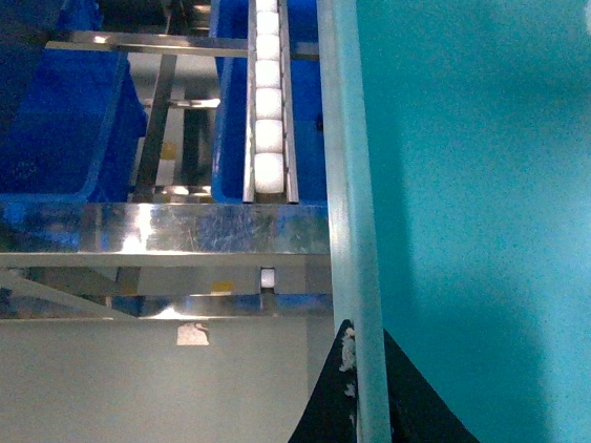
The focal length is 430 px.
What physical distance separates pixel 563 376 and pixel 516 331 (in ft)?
0.08

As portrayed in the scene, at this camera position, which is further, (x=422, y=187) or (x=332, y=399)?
(x=422, y=187)

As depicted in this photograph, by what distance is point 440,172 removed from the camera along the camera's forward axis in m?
0.17

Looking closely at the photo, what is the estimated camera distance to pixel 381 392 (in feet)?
0.23

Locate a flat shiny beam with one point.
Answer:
(153, 229)

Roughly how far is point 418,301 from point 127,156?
72.9 centimetres

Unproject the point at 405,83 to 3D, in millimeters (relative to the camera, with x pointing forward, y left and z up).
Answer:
(178, -46, 58)

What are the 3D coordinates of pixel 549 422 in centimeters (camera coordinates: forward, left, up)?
(15.0, -9.5, -7.6)

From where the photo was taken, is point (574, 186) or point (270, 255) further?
point (270, 255)

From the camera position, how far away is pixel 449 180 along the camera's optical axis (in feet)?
0.57

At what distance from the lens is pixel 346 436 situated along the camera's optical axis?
2.48 inches

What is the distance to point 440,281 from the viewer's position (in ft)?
0.52

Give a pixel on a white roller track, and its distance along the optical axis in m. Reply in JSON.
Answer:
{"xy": [269, 95], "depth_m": 0.401}

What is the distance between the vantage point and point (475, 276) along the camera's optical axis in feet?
0.53

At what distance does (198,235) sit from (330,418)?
0.23 metres

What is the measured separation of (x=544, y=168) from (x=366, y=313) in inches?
5.63

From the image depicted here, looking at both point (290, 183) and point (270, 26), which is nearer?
point (290, 183)

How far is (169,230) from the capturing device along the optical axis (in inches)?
11.43

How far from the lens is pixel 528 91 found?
179mm
